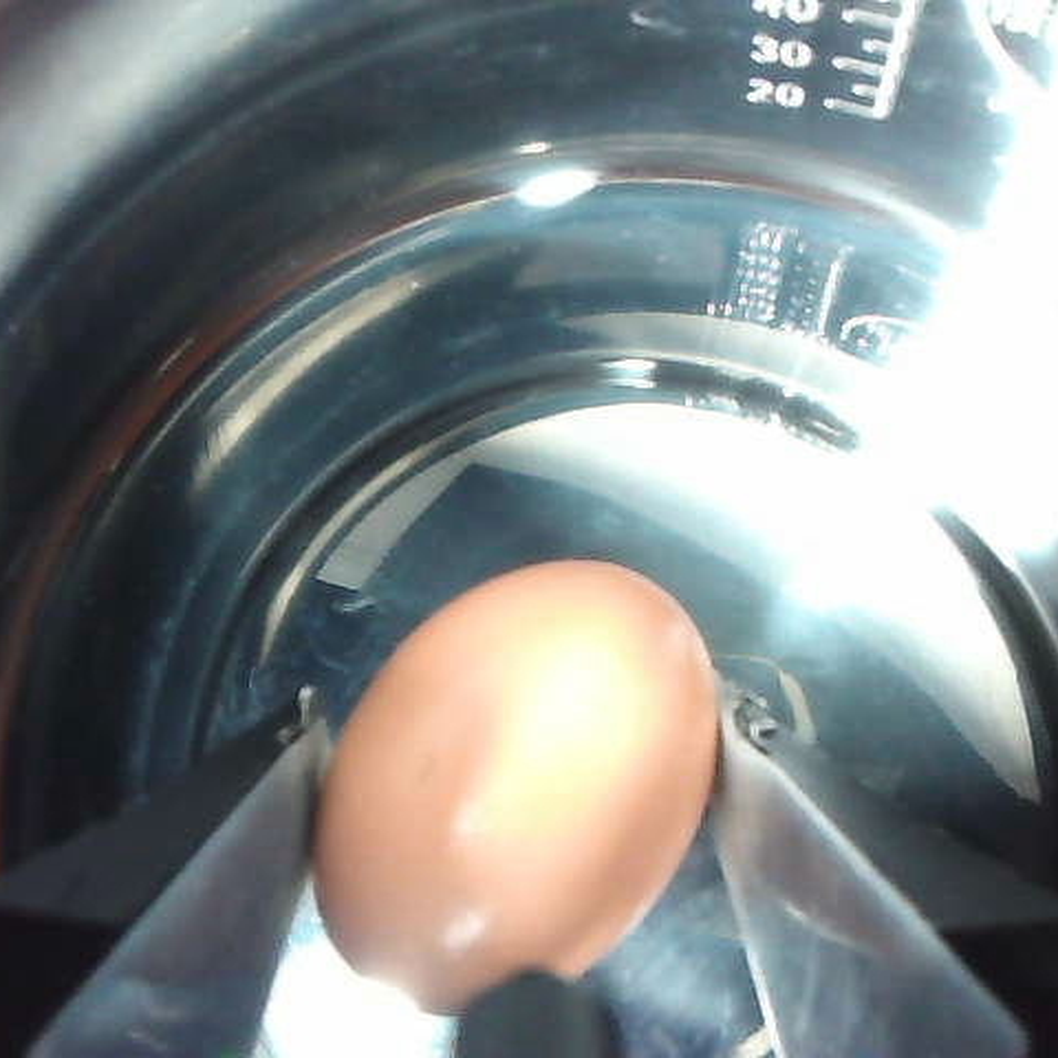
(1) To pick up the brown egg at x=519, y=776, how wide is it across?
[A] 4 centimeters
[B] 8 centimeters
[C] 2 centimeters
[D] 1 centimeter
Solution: [A] 4 centimeters
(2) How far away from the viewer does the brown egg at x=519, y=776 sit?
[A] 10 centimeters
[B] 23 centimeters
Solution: [A] 10 centimeters
